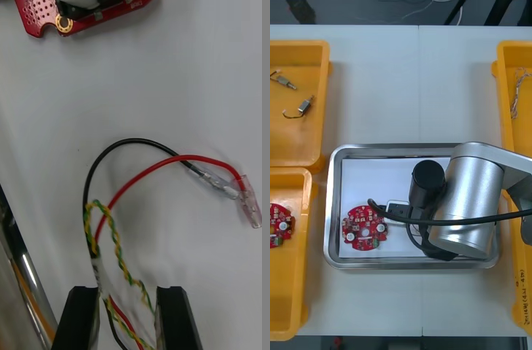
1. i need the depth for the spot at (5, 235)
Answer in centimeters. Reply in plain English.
Estimated at 11.6 cm.
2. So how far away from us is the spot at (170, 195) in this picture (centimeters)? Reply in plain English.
I'd say 11.0 cm.
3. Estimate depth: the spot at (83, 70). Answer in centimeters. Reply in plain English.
9.4 cm or so.
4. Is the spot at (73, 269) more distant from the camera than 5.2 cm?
yes
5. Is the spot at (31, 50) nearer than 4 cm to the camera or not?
no
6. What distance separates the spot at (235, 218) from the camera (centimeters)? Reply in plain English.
About 11.2 cm.
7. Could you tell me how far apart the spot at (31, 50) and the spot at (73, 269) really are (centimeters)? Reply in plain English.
Estimated: 9.8 cm.
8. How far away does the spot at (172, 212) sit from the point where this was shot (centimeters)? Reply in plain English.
Looks like 11.2 cm.
